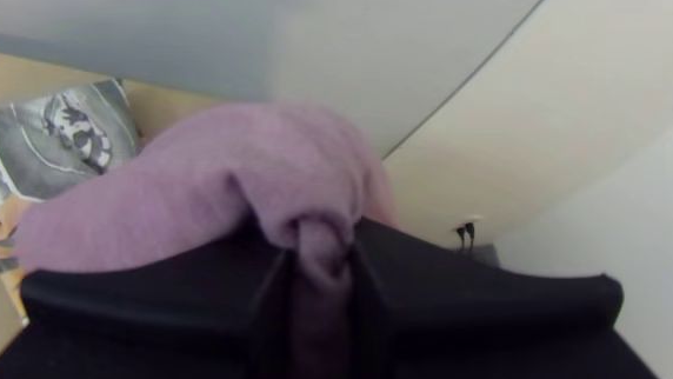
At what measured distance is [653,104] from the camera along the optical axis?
30.54 inches

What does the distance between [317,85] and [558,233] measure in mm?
1289

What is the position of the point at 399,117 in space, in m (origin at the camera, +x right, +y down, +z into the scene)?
(0.096, -0.109, 0.605)

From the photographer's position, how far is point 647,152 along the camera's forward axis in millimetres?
1072

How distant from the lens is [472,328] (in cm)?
4.0

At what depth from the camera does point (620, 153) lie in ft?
3.391

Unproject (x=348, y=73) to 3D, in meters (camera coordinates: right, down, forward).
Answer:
(0.016, -0.145, 0.494)

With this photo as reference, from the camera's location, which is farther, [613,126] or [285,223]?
[613,126]

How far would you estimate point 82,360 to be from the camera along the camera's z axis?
0.035 meters

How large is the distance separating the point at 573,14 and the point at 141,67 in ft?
1.840

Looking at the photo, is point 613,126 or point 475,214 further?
point 475,214

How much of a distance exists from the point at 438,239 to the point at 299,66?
985mm

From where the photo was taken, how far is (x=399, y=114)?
0.600 m

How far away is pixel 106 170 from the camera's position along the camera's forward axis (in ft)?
0.781

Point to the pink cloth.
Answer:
(147,211)

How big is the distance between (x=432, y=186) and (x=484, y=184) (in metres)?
0.161

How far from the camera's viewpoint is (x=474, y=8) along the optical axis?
0.426 m
